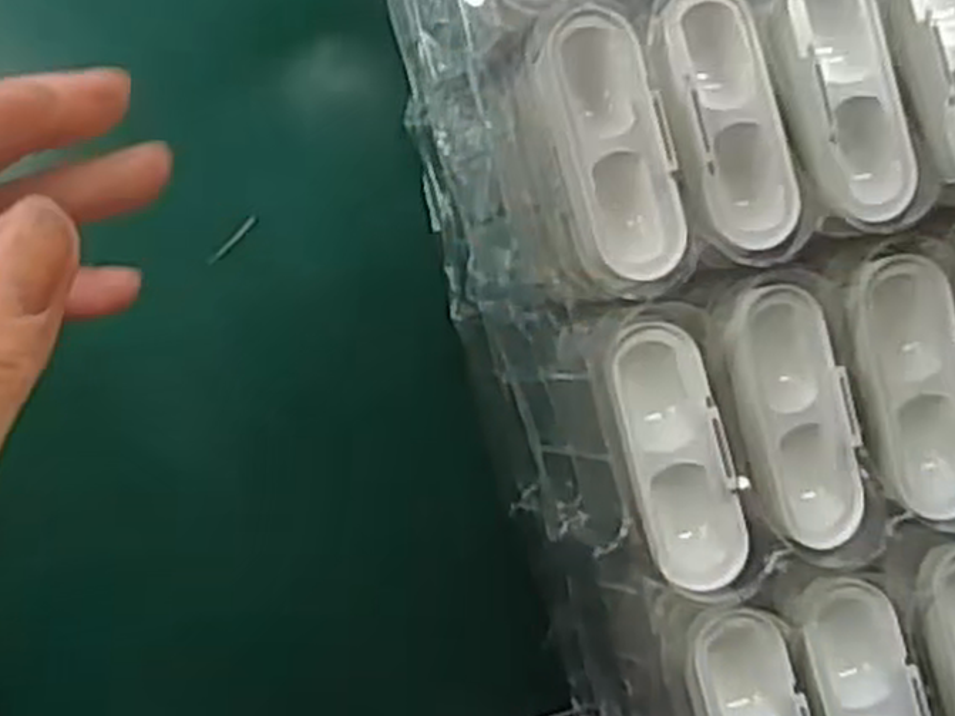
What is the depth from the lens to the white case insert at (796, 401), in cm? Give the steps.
Opposite edges: (765, 285), (827, 552)
Actual size across the line of sight ≈ 6.9 cm
Size in the image = √((827 - 765)² + (552 - 285)²) = 274 px
Focal length ≈ 1100 px
Depth = focal length · actual size / size in the image = 1100 · 6.9 / 274 = 27.7 cm
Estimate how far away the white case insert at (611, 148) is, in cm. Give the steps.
Opposite edges: (587, 10), (642, 285)
Actual size across the line of sight ≈ 6.8 cm
Size in the image = √((642 - 587)² + (285 - 10)²) = 280 px
Depth = focal length · actual size / size in the image = 1100 · 6.8 / 280 = 26.7 cm
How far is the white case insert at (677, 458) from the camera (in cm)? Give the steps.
Opposite edges: (643, 323), (711, 594)
Actual size across the line of sight ≈ 6.8 cm
Size in the image = √((711 - 643)² + (594 - 323)²) = 279 px
Depth = focal length · actual size / size in the image = 1100 · 6.8 / 279 = 26.8 cm
